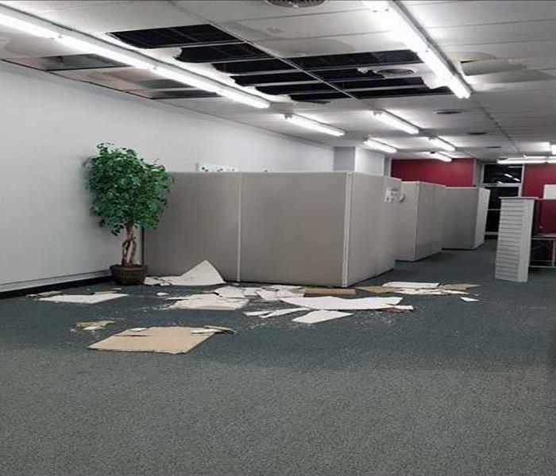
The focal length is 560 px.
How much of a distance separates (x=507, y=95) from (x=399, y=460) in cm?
600

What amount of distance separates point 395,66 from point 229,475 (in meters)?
4.62

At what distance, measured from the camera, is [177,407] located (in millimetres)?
3010

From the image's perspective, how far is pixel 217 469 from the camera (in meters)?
2.33

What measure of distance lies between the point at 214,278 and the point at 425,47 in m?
3.94

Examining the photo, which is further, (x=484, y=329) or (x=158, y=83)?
(x=158, y=83)

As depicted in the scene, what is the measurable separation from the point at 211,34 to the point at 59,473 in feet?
12.2

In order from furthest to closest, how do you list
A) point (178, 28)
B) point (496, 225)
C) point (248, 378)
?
point (496, 225) → point (178, 28) → point (248, 378)

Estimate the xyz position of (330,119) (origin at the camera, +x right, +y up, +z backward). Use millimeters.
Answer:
(895, 2043, -9648)

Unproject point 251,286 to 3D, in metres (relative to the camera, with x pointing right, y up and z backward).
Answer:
(-0.33, -0.61, -7.03)

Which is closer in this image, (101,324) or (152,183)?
(101,324)

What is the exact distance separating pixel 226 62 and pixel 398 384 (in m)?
3.73

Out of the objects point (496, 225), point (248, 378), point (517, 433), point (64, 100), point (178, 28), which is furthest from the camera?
point (496, 225)

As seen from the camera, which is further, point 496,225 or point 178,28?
point 496,225

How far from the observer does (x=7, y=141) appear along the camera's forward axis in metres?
5.84

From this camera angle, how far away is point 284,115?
917 cm

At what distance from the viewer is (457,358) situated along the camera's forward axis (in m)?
4.03

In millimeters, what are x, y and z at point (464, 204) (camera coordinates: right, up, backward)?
(4149, 752, -12492)

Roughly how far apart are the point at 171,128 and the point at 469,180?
10820 millimetres

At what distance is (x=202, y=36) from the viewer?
192 inches

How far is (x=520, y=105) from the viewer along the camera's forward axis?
7797 millimetres

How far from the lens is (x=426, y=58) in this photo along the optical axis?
5121 mm

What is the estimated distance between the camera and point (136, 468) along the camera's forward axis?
91.7 inches
